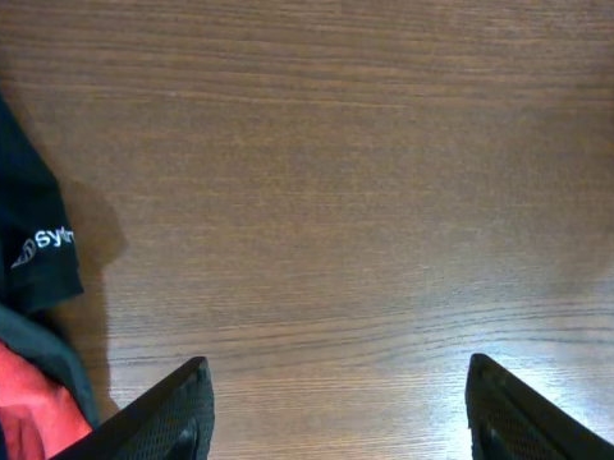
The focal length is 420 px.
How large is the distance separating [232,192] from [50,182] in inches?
4.01

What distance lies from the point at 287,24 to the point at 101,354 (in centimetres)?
23.1

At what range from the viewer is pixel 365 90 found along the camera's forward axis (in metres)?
0.249

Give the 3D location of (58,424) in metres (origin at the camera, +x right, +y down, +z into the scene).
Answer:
(-0.146, 0.115, 0.255)

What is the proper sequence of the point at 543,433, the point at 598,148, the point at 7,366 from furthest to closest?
the point at 598,148
the point at 7,366
the point at 543,433

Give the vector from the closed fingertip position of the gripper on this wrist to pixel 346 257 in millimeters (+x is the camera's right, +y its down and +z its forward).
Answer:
(18, -16, 170)

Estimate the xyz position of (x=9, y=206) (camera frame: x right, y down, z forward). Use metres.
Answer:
(-0.164, -0.013, 0.242)

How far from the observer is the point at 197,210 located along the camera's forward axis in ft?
0.846

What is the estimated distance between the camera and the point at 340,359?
276 millimetres

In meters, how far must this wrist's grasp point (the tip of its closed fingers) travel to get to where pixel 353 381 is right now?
0.198

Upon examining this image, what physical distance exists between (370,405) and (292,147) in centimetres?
18.1

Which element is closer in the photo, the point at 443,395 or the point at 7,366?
the point at 7,366

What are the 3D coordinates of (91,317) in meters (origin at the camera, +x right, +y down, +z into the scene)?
(-0.132, 0.054, 0.267)

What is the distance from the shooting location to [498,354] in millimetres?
279

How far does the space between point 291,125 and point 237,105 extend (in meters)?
0.033

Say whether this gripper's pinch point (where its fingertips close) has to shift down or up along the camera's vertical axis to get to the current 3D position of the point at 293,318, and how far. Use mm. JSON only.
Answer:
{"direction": "down", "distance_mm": 24}

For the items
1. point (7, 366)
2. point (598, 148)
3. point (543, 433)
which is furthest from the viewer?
point (598, 148)

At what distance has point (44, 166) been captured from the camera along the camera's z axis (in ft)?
0.815

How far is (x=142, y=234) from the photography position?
0.851 feet

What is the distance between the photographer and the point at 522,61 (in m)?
0.248

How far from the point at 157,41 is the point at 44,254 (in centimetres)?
13.4

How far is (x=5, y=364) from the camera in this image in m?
0.237

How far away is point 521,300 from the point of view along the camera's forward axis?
273 millimetres

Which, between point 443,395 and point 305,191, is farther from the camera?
point 443,395

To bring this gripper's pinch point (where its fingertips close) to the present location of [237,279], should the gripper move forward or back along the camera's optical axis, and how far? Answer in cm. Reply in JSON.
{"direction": "forward", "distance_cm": 17.1}

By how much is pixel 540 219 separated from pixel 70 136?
29.5 cm

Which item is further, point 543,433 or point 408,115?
point 408,115
